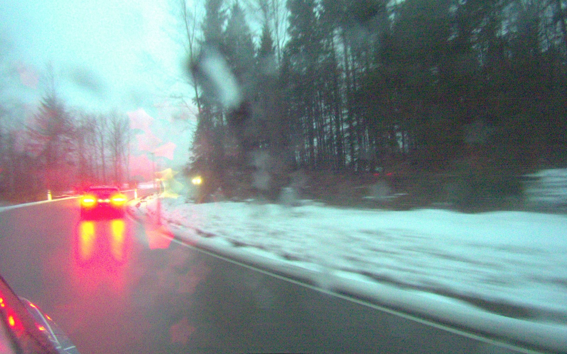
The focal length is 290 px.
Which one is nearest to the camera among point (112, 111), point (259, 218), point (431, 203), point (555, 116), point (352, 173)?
point (431, 203)

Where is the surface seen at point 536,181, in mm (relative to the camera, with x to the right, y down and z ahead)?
(7456, 150, 8552)

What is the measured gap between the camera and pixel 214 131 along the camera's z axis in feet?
99.7

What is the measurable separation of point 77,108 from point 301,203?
3832 cm

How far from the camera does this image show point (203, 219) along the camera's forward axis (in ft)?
37.7

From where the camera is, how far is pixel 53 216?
47.1 feet

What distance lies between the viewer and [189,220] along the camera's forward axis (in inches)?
480

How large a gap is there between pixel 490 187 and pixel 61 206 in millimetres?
23925

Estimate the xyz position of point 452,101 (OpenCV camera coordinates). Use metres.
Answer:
(7.08, -2.97, 12.02)

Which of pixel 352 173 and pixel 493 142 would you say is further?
pixel 352 173

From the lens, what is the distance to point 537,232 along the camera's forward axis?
456cm

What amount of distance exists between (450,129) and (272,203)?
7352 mm

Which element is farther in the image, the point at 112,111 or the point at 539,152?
the point at 112,111

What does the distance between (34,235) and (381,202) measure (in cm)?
1050

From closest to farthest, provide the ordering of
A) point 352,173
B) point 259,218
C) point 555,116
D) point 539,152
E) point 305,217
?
point 305,217 → point 259,218 → point 539,152 → point 555,116 → point 352,173

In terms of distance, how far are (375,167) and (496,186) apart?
2984 centimetres

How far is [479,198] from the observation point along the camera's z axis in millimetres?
7401

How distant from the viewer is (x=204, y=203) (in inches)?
600

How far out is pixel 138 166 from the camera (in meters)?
11.4

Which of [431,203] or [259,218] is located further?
[259,218]

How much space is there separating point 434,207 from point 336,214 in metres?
2.35

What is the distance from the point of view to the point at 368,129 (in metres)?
22.7

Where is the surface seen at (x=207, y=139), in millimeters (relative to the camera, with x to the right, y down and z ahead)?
(-7489, -3679, 30893)
